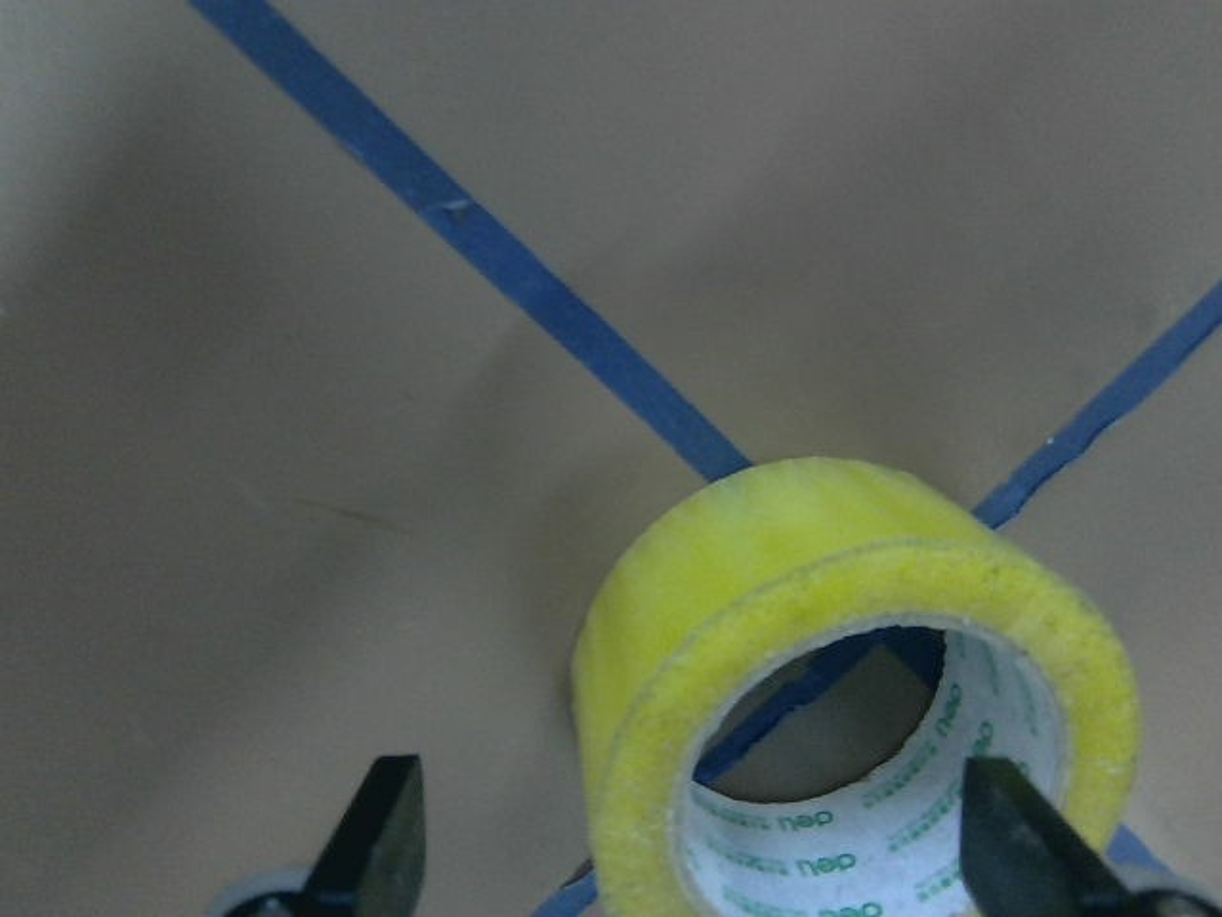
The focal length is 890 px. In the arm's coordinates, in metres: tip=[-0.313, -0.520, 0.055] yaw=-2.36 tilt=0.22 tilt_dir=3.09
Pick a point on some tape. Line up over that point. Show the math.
Tape: pixel (799, 554)
Where the gripper would land: (676, 755)
Error right in the picture ≈ 0.025 m
Error up in the picture ≈ 0.036 m
Picture right, in the arm's axes = (cos(yaw), sin(yaw)) = (cos(-2.36), sin(-2.36)) = (-0.710, -0.704)
Picture up, in the arm's axes = (-sin(yaw), cos(yaw)) = (0.704, -0.710)
Move = error right · picture right + error up · picture up = 0.025 · (-0.710, -0.704) + 0.036 · (0.704, -0.710) = (0.008, -0.043) m
Goal = tip + move = (-0.313, -0.520) + (0.008, -0.043) = (-0.305, -0.563) m
Distance to move = √(0.008² + (-0.043)²) = 0.044 m
Lined up before the move (within 0.02 m)? 0.044 ≥ 0.02, so no
